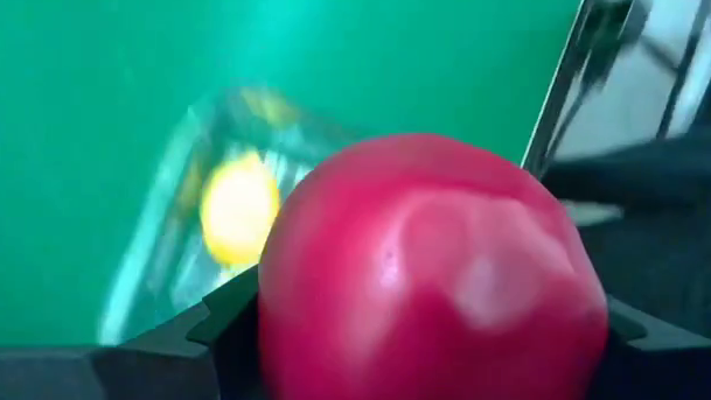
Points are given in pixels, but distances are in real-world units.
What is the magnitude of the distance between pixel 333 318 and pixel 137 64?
0.826 feet

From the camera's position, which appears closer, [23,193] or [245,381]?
[245,381]

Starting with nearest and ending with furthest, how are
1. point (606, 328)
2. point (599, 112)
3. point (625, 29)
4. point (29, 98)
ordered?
point (606, 328) < point (29, 98) < point (625, 29) < point (599, 112)

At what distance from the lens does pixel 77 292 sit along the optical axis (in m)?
0.244

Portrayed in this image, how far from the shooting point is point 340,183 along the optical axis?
70mm

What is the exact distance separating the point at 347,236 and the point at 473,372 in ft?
0.092

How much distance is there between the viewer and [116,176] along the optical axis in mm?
246

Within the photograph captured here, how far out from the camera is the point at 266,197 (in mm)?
245

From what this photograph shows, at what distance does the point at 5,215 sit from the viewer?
0.744ft

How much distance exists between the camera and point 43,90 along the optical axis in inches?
8.94

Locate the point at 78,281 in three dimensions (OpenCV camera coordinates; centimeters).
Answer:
(-17.8, 5.3, 24.4)

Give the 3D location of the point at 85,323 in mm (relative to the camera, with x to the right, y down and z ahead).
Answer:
(-177, 81, 248)

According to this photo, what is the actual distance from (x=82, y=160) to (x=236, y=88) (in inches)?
4.19

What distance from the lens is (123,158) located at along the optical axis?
24.6cm

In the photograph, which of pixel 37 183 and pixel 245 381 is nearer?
pixel 245 381

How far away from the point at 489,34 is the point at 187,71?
25.7cm

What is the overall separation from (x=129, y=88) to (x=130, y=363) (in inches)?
9.87

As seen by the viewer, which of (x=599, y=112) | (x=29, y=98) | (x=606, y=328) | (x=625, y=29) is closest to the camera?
(x=606, y=328)

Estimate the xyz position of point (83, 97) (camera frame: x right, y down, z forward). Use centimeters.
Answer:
(-16.7, -6.3, 23.5)

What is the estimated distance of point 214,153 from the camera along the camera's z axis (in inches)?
10.46

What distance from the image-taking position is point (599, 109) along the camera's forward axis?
38.4 centimetres

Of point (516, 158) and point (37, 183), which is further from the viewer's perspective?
point (516, 158)

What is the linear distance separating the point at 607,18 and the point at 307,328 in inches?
16.72
